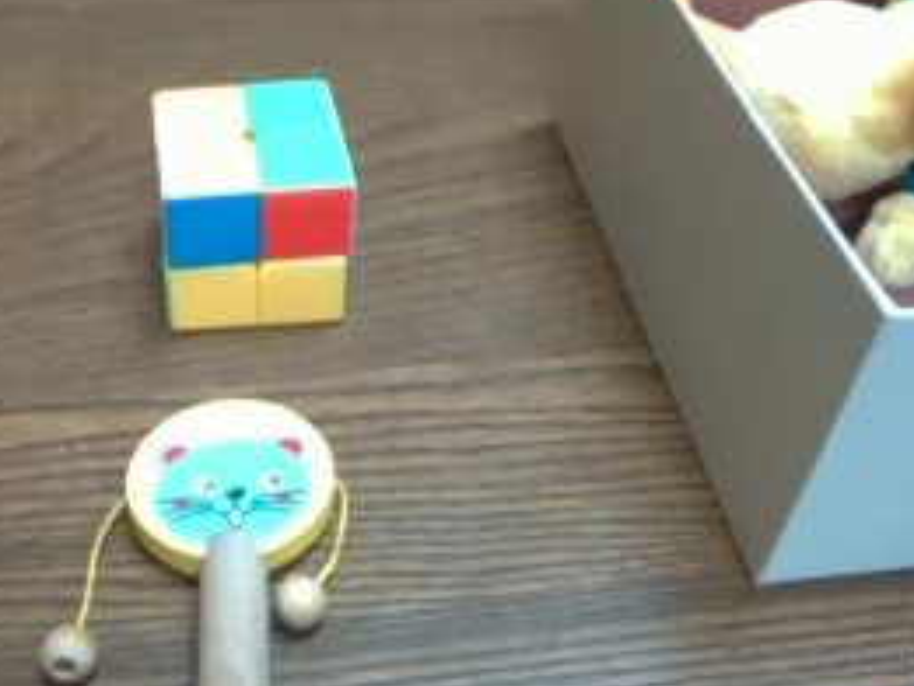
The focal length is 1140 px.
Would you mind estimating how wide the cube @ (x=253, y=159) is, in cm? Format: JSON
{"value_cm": 4.9}
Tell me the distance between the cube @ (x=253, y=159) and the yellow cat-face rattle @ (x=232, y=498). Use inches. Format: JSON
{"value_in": 3.5}
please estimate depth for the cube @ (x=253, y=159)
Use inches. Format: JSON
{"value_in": 11.7}
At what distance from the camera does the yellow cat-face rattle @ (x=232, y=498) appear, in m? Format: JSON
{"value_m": 0.266}
